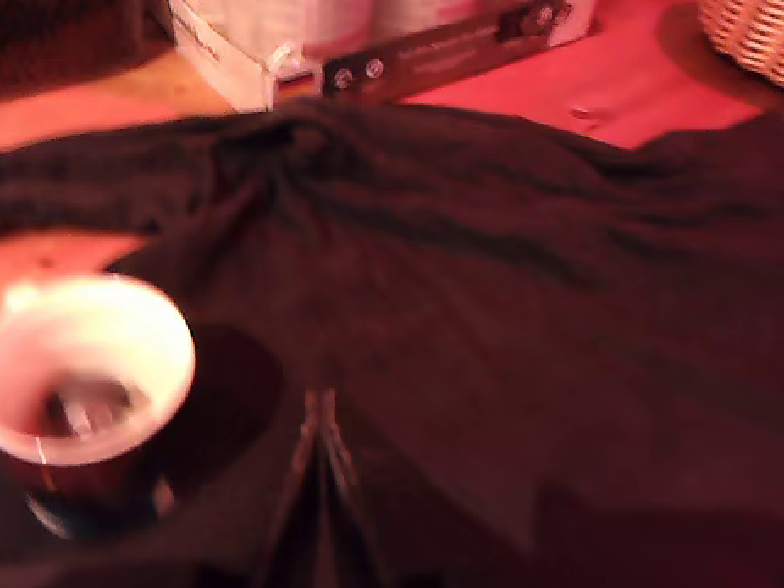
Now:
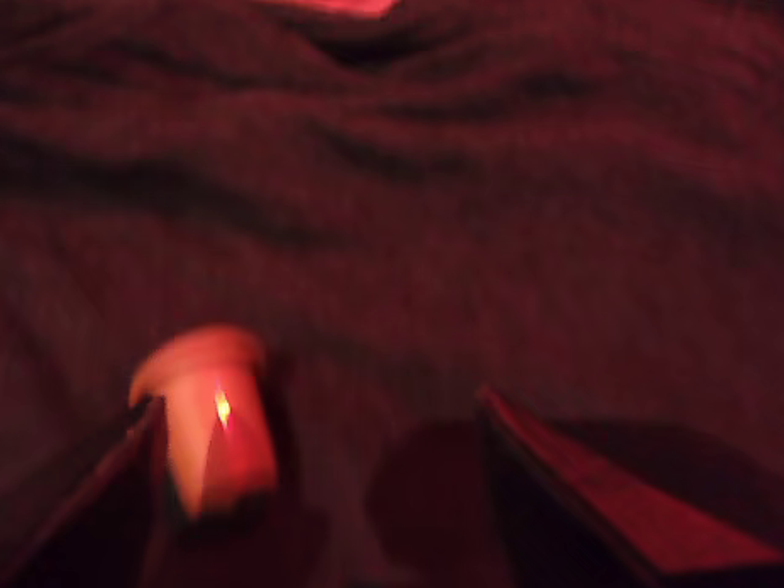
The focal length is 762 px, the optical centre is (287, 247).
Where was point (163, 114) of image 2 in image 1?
[515, 209]
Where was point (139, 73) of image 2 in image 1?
[493, 179]
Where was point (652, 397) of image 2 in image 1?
[777, 387]
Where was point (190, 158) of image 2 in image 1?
[532, 236]
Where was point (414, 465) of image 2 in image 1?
[651, 401]
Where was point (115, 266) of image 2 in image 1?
[492, 288]
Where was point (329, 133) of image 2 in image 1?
[609, 229]
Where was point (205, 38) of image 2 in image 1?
[530, 160]
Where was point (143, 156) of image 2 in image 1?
[507, 232]
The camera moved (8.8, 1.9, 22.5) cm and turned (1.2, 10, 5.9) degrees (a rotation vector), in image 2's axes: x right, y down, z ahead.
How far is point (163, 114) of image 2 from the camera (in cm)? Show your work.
Match in image 1: (515, 209)
Lens distortion: small
With the camera's turn undone = (515, 209) rotated by (-1.2, -10, -5.9) degrees = (372, 210)
Parallax in x = 372 - 163 = 209 px
Pixels from centre = 372 - 287 = 85 px
Depth = (focal length * move right - pixels from centre * move ahead) / parallax = (762 * 8.8 - 85 * 22.5) / 209 = (6705.6 - 1912.5) / 209 = 4793.1 / 209 = 22.9 cm
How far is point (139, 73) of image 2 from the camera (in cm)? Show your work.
Match in image 1: (493, 179)
Lens distortion: small
With the camera's turn undone = (493, 179) rotated by (-1.2, -10, -5.9) degrees = (348, 183)
Parallax in x = 348 - 139 = 209 px
Pixels from centre = 348 - 287 = 61 px
Depth = (focal length * move right - pixels from centre * move ahead) / parallax = (762 * 8.8 - 61 * 22.5) / 209 = (6705.6 - 1372.5) / 209 = 5333.1 / 209 = 25.5 cm
